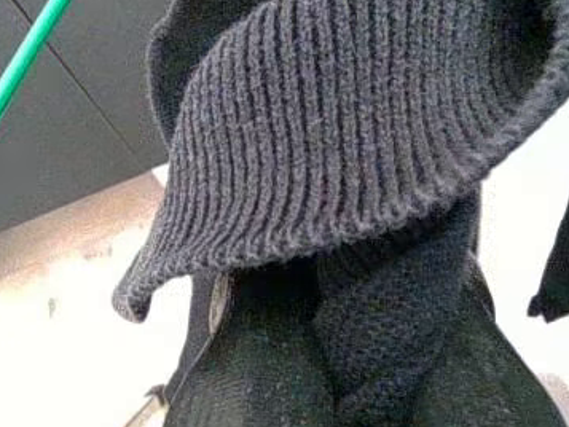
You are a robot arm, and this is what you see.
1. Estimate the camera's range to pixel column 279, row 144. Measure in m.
0.065 m
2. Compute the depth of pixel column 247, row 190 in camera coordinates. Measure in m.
0.066 m
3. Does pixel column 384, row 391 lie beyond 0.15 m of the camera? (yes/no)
no
